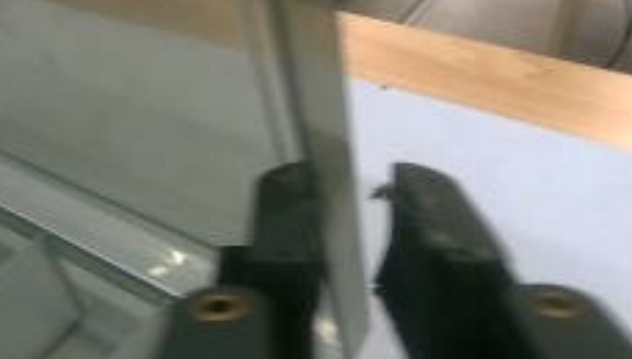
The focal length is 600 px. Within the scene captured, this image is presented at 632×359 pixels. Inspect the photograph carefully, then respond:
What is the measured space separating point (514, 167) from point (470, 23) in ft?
5.54

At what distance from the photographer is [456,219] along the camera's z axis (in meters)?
0.09

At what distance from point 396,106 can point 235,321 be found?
0.23 meters

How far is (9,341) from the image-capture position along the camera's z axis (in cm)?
17.3

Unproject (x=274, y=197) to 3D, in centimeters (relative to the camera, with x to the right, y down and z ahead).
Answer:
(-0.7, 0.3, 9.6)

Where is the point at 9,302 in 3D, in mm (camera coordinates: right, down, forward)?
(-89, 36, 169)

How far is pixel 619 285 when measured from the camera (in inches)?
8.27

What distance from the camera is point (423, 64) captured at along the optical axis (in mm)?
361

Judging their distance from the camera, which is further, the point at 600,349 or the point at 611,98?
the point at 611,98

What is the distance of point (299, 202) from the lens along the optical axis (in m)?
0.09

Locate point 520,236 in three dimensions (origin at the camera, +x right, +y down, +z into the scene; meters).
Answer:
(0.078, 0.022, 0.229)

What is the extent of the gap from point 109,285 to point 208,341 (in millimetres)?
132

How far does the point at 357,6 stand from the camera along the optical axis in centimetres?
192.8

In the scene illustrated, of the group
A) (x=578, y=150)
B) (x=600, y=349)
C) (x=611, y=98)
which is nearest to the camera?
(x=600, y=349)

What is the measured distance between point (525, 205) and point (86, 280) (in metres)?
0.17

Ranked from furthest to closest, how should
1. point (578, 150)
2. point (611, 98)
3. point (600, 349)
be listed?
point (611, 98) > point (578, 150) > point (600, 349)

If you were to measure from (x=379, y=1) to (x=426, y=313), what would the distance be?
197.4cm

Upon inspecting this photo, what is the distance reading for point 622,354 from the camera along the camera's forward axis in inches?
2.47

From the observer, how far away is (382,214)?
241 mm

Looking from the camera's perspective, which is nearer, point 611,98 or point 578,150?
point 578,150

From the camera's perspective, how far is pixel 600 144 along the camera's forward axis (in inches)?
10.61

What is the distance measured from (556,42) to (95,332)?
154.0cm
